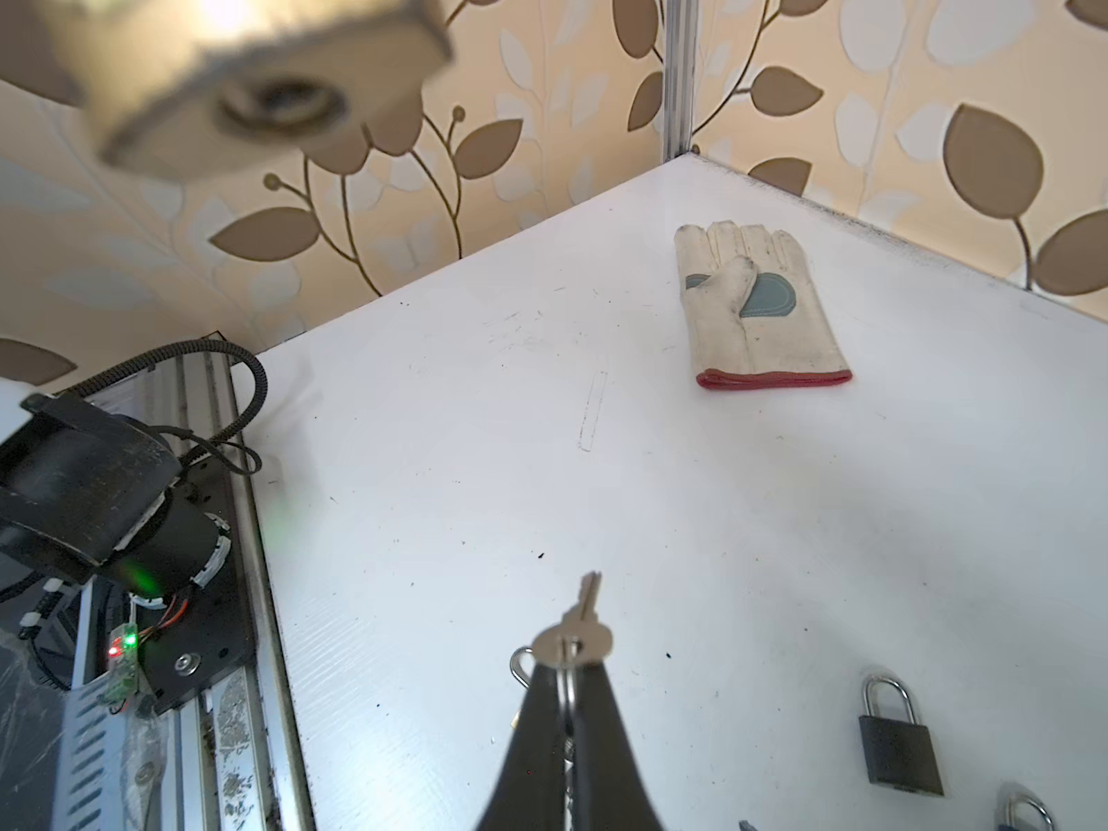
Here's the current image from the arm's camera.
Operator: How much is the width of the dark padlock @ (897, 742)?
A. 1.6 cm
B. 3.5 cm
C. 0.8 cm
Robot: B.
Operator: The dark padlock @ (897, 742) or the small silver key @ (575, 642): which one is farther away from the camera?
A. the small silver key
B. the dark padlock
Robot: B.
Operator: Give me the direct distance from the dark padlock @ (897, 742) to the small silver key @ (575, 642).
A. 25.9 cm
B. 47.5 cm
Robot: A.
